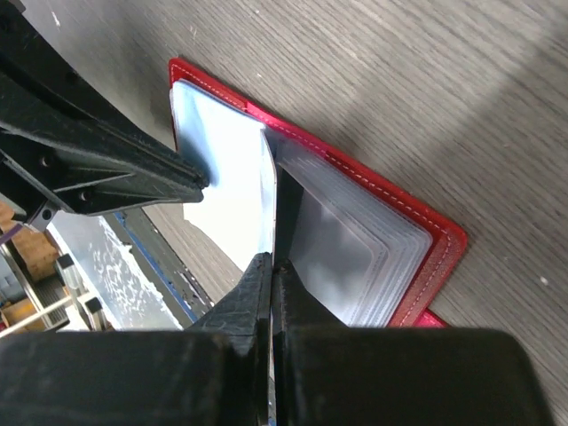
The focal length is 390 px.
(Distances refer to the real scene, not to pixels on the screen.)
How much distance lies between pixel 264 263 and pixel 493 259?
0.073 metres

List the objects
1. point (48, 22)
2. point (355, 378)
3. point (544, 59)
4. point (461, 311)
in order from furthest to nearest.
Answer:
point (48, 22) → point (461, 311) → point (544, 59) → point (355, 378)

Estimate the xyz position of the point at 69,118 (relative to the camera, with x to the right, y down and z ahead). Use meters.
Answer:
(-0.103, -0.045, 0.182)

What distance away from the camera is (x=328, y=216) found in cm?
13.8

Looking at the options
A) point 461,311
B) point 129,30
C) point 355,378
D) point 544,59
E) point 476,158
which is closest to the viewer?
point 355,378

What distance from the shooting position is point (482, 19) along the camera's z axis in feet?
0.300

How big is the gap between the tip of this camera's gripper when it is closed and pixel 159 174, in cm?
8.2

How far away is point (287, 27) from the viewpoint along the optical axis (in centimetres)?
13.4

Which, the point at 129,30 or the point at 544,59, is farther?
the point at 129,30

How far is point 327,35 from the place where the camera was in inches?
4.88

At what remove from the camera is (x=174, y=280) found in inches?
13.99

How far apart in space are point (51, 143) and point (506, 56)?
0.177 m

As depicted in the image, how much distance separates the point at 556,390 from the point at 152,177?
7.33 inches

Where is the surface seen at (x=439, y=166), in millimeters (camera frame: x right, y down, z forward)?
(47, -14, 116)

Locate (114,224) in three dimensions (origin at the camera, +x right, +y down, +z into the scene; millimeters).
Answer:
(-184, 13, 413)

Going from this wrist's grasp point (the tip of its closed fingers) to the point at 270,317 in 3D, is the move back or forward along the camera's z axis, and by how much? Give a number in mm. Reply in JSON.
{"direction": "back", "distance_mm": 61}

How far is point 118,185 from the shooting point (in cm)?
21.0

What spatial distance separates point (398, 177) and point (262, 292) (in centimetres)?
6.1

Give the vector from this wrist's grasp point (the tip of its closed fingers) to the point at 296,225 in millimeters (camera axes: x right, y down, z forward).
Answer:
(9, -15, 3)

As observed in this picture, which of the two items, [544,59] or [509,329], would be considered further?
[509,329]

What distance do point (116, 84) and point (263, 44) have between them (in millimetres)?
156

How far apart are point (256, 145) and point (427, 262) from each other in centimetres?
8.1

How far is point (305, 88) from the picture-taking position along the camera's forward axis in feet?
0.462

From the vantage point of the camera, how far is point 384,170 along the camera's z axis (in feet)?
0.430

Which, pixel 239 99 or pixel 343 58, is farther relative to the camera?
pixel 239 99

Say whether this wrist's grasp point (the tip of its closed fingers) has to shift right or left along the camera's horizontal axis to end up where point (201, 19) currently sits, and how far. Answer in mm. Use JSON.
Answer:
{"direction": "left", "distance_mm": 31}

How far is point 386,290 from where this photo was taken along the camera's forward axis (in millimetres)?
136
